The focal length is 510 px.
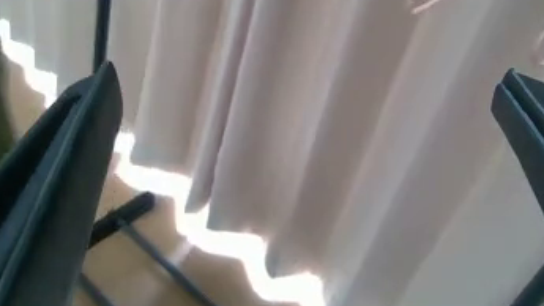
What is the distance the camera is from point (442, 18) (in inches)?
27.95

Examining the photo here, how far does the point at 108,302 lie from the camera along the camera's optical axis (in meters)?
1.030

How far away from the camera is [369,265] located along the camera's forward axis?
1028mm

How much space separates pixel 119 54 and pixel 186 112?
8.70 inches

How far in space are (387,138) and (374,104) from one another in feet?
0.219

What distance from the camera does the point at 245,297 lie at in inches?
42.83

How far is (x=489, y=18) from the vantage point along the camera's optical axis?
0.675 meters

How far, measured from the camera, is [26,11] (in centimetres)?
127.6

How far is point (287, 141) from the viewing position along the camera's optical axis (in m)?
1.004

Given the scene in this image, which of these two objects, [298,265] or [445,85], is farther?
[298,265]

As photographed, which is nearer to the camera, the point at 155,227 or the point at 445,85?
the point at 445,85

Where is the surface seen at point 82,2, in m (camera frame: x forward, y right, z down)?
(1.129, -0.425, -0.338)

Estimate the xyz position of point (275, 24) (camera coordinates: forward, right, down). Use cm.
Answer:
(83.2, 0.6, -21.2)

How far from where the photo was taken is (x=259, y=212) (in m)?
1.155

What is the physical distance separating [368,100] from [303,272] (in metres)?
0.479

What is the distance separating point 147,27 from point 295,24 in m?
0.376

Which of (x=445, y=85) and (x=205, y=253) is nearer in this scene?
(x=445, y=85)

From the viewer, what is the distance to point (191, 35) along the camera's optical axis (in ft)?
3.165

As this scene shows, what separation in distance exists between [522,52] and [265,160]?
52.7 cm

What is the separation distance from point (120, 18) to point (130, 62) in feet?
0.339

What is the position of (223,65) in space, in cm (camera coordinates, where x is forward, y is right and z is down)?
(96.6, -9.2, -16.6)
